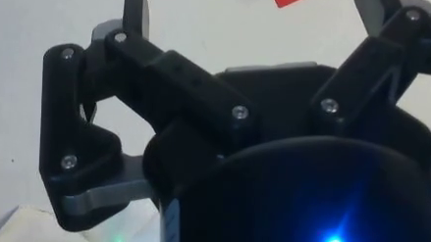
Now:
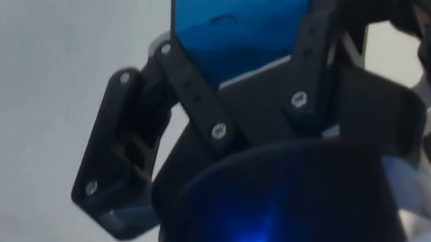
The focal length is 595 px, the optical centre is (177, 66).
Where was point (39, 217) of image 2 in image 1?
[25, 91]
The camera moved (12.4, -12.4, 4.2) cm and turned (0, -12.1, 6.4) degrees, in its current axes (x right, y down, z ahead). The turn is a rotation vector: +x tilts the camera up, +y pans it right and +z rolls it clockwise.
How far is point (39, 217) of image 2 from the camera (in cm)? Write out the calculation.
Same point in image 1: (25, 91)
Lens distortion: small
With the camera's turn undone = (25, 91) rotated by (0, 12.1, -6.4) degrees = (157, 100)
Parallax in x = 157 - 39 = 118 px
Pixels from centre = 157 - 177 = -20 px
Depth = (focal length * move right - pixels from centre * move ahead) / parallax = (595 * 12.4 - (-20) * 4.2) / 118 = (7378 - (-84)) / 118 = 7462 / 118 = 63.2 cm
